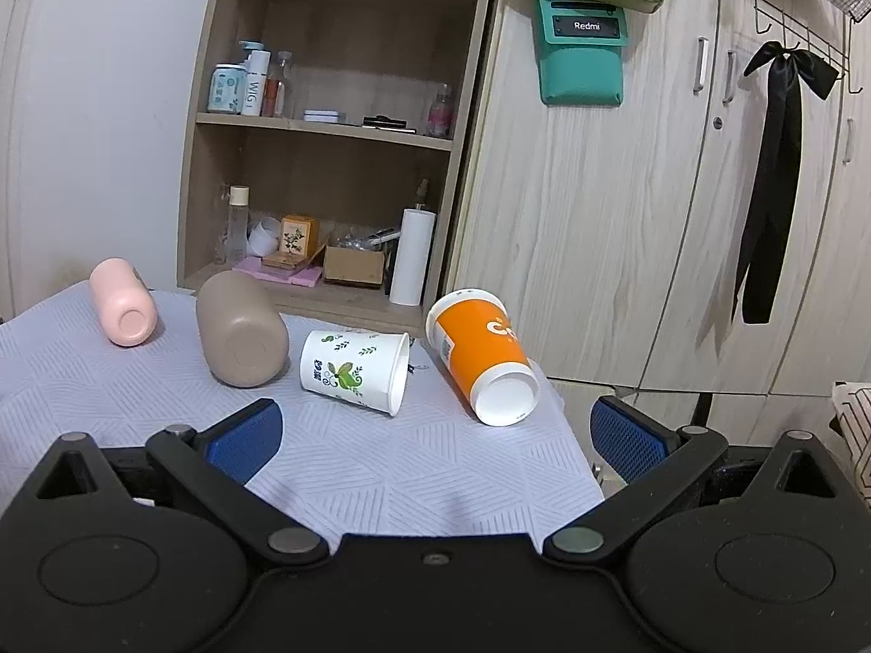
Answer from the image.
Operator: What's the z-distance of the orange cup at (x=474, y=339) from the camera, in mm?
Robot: 439
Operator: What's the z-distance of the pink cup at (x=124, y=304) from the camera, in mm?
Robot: 380
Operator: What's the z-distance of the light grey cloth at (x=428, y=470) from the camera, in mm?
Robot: 335
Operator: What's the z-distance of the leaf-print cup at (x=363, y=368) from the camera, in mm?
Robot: 371
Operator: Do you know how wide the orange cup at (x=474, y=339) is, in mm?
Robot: 68
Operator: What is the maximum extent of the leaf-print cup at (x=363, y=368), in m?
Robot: 0.09
